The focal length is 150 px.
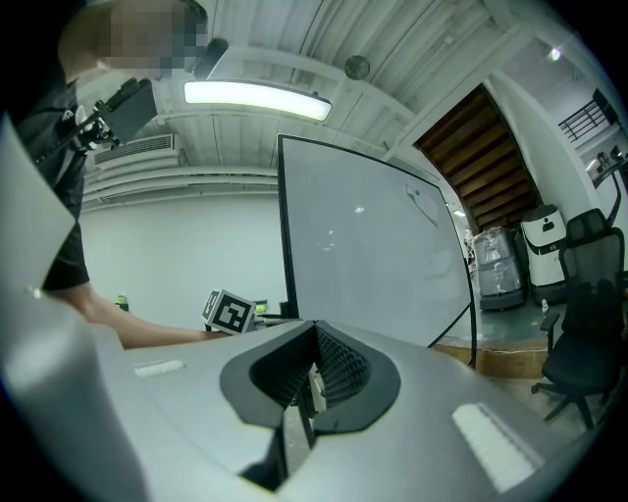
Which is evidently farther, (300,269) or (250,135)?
(250,135)

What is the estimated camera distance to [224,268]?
1.663 m

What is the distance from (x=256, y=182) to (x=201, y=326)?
192.1cm

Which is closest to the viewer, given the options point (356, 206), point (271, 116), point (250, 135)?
point (356, 206)

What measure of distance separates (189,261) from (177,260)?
0.610 ft

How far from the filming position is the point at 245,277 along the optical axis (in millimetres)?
1721

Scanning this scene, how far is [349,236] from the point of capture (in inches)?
17.47

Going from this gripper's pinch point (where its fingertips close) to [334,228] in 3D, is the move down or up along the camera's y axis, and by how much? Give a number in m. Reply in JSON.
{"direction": "up", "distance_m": 0.113}

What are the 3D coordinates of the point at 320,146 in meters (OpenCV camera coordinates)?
(0.021, -0.415, 0.528)

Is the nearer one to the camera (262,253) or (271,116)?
(271,116)

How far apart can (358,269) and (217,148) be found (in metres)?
2.108

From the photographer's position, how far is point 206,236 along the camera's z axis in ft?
5.505

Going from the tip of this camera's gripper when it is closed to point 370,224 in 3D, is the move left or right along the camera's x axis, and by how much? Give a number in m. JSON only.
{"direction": "right", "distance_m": 0.198}

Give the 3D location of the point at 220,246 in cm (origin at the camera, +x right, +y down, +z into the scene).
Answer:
(-121.7, -3.5, 171.3)

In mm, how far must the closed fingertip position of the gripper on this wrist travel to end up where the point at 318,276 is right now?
267

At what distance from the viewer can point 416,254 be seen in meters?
0.546

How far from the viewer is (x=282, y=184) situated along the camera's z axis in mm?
412

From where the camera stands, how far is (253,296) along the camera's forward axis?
5.541 feet

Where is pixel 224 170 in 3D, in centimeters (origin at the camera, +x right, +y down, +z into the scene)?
(-108.6, -94.8, 148.6)

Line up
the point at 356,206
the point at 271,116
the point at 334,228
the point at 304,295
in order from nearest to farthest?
the point at 304,295, the point at 334,228, the point at 356,206, the point at 271,116

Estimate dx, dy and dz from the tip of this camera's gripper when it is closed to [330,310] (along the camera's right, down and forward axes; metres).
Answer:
(0.045, 0.101, 0.250)

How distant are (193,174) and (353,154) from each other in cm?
184.4

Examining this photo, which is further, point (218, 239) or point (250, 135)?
point (218, 239)

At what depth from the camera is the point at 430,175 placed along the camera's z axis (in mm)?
2026

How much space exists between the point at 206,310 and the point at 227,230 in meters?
1.882

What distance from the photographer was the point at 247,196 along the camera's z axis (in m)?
2.008

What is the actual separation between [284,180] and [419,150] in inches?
82.59
